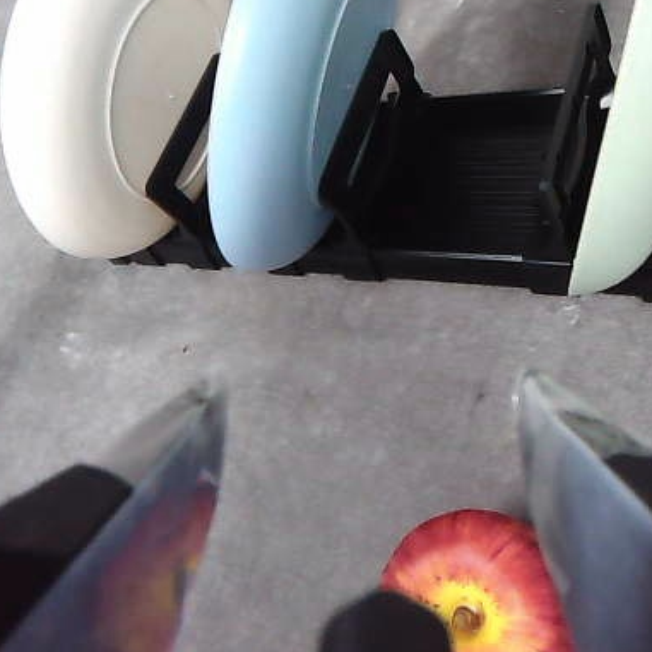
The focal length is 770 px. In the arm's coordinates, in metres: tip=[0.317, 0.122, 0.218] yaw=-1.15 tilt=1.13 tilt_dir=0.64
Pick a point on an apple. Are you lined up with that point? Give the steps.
Apple: at (480, 608)
Spot straight below the gripper: below the image
Offset right in the image ≈ -0.029 m
Offset up in the image ≈ 0.005 m
Image right, in the arm's axes = (cos(yaw), sin(yaw)) = (cos(-1.15), sin(-1.15)) = (0.408, -0.913)
Image up, in the arm's axes = (-sin(yaw), cos(yaw)) = (0.913, 0.408)
Move = offset right × image right + offset up × image up = -0.029 × (0.408, -0.913) + 0.005 × (0.913, 0.408) = (-0.007, 0.029) m
Goal = tip + move = (0.317, 0.122) + (-0.007, 0.029) = (0.310, 0.151) m
Distance to move = √((-0.007)² + 0.029²) = 0.030 m
Lined up (within 0.02 m)? 0.030 ≥ 0.02, so no
